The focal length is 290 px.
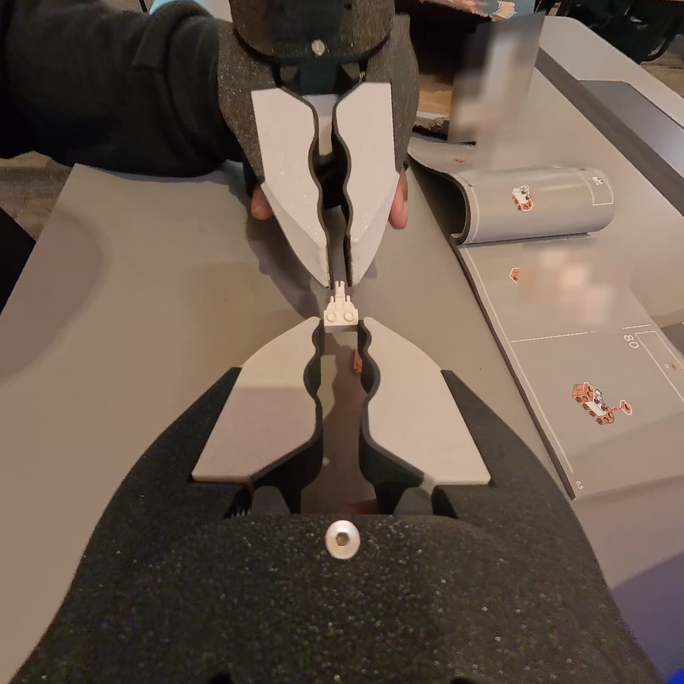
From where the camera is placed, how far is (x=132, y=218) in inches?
9.04

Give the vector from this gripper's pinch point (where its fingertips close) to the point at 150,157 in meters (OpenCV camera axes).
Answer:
(-0.156, -0.141, 0.090)

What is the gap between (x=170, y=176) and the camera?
0.827ft

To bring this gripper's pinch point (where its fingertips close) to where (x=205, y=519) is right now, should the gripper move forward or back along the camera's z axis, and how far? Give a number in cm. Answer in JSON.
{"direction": "back", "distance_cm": 8.9}

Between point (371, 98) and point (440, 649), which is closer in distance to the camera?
point (440, 649)

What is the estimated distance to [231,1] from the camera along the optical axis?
125 millimetres

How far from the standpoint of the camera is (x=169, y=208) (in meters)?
0.238

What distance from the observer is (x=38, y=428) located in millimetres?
152

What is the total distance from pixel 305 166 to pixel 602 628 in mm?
162

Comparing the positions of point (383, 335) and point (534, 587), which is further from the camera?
point (383, 335)

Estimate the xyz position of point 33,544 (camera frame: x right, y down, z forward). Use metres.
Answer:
(-0.139, 0.091, 0.130)

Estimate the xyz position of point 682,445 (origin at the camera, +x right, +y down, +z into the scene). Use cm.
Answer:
(20.3, 6.2, 17.1)

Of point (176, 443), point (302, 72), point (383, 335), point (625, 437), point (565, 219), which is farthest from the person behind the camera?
point (565, 219)

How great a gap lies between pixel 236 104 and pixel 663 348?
306mm

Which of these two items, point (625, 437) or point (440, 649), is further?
point (625, 437)

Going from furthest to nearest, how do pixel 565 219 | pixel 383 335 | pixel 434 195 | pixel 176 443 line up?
pixel 434 195 > pixel 565 219 > pixel 383 335 > pixel 176 443

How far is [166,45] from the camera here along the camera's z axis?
7.74 inches

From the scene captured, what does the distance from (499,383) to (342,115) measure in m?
0.174

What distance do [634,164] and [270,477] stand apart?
19.17 inches

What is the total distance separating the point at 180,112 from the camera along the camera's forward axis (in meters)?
0.212

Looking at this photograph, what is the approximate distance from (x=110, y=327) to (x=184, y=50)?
195mm

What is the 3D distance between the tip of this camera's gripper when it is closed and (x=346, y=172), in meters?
0.072

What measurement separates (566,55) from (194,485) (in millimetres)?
750

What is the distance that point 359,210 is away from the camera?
0.434 feet

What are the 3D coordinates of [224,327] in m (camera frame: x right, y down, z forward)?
(-0.077, -0.010, 0.190)

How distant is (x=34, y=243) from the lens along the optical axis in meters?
0.228

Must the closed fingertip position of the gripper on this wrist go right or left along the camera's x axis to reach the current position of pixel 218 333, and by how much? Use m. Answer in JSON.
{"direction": "left", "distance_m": 0.080}
